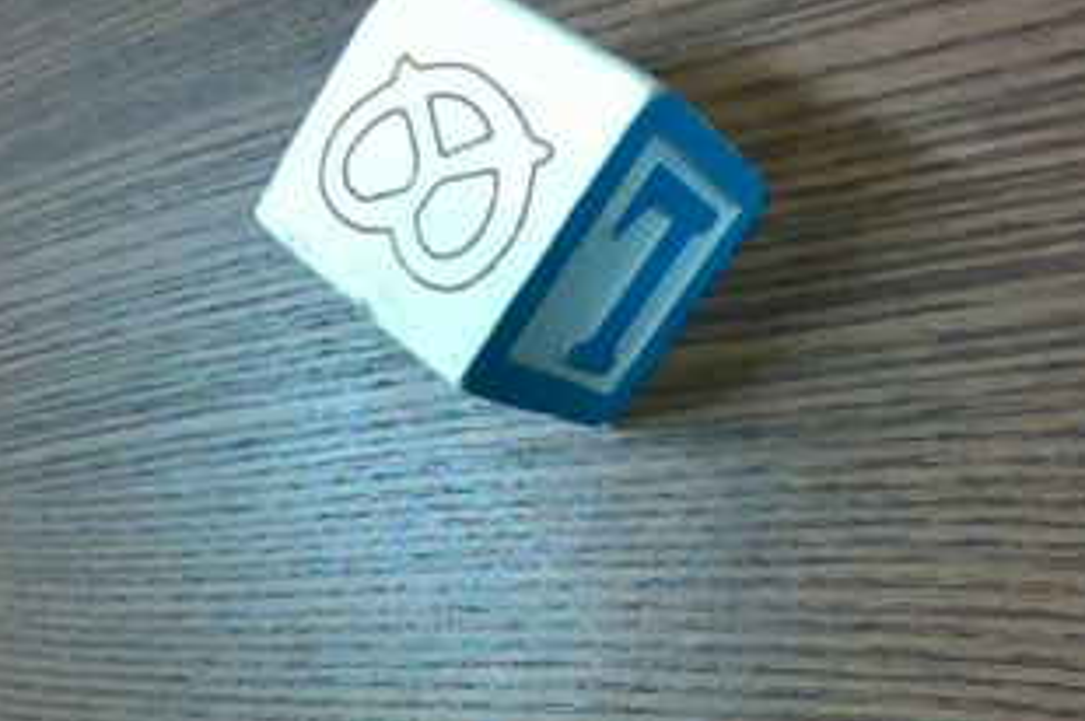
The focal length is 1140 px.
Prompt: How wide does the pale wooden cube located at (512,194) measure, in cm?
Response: 2.8

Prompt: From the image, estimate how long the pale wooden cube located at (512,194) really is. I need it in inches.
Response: 1.6

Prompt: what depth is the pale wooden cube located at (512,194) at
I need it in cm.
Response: 9.3

